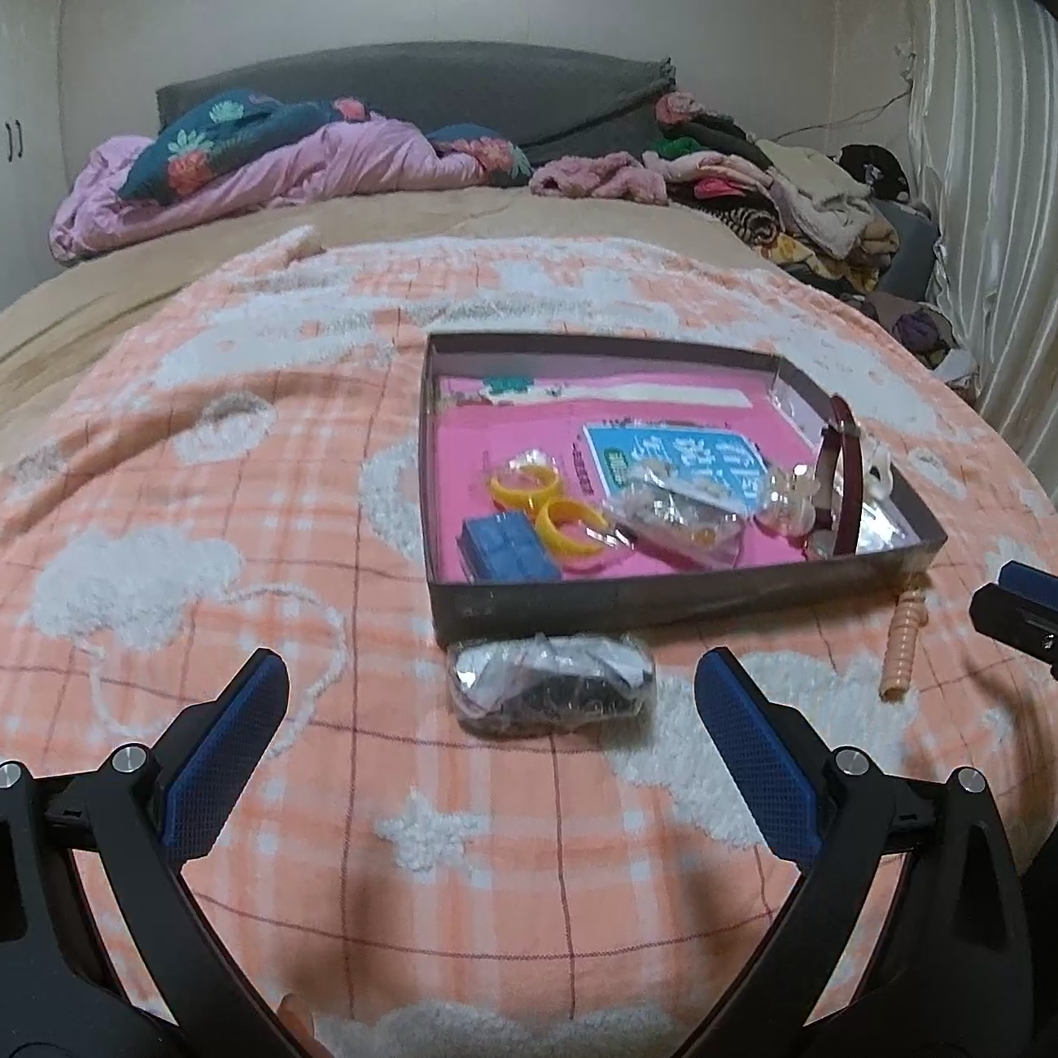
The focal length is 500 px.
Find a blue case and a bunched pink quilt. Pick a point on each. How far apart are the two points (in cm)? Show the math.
Blue case: pixel (508, 552), depth: about 20.5 cm
Bunched pink quilt: pixel (262, 172), depth: about 104.7 cm
Difference in the image plane: about 116.6 cm
Depth difference = 104.7 - 20.5 = 84.2 cm
Total distance = sqrt(difference in the image plane^2 + depth difference^2) = sqrt(116.6^2 + 84.2^2) = 143.8 cm
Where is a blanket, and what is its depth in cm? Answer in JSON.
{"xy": [164, 530], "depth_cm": 24.4}
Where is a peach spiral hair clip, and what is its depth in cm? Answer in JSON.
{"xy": [902, 648], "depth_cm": 19.3}
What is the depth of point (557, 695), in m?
0.170
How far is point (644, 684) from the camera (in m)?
0.164
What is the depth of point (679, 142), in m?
1.325
